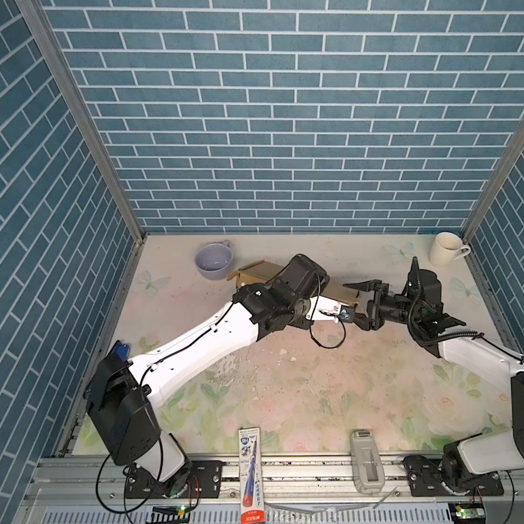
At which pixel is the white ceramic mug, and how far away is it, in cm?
(446, 247), 109.2 cm
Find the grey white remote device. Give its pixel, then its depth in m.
(368, 474), 0.719 m
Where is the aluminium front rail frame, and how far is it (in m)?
(310, 497), 0.736 m
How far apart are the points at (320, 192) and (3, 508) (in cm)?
108.5
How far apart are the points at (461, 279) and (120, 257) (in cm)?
113.7
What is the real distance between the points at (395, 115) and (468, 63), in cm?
19.7
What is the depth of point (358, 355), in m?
0.945
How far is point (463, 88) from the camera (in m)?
0.893
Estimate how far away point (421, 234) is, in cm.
127.6
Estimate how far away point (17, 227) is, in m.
0.715
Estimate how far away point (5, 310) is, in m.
0.680
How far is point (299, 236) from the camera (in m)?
1.259
